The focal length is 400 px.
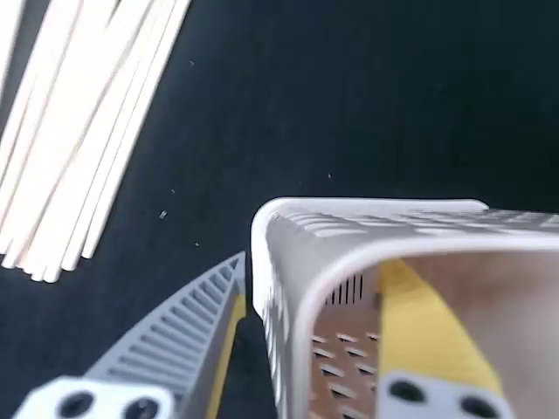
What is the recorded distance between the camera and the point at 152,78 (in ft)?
0.708

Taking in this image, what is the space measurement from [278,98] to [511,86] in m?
0.139

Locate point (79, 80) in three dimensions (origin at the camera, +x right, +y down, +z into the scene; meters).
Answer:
(-0.101, -0.066, 0.212)

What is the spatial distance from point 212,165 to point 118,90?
0.064 metres

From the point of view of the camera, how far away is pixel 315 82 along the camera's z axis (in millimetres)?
225

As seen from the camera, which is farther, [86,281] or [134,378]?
[86,281]

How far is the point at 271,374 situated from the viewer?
0.761ft

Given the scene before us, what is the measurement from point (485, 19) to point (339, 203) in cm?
13.7

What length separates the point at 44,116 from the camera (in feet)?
0.693

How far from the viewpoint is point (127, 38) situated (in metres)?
0.213

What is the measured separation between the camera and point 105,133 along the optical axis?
8.47 inches

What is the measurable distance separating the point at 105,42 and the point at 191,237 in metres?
0.114

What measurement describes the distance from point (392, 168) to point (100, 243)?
171mm

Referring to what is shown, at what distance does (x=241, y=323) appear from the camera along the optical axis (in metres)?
0.230

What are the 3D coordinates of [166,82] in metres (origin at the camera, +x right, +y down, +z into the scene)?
(-0.056, -0.066, 0.217)

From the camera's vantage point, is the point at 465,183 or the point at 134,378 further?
the point at 465,183

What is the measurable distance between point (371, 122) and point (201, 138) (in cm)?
9.8

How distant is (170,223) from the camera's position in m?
0.222

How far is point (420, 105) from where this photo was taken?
0.232 m

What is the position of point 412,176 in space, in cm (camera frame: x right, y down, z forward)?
(8.4, -1.6, 23.4)
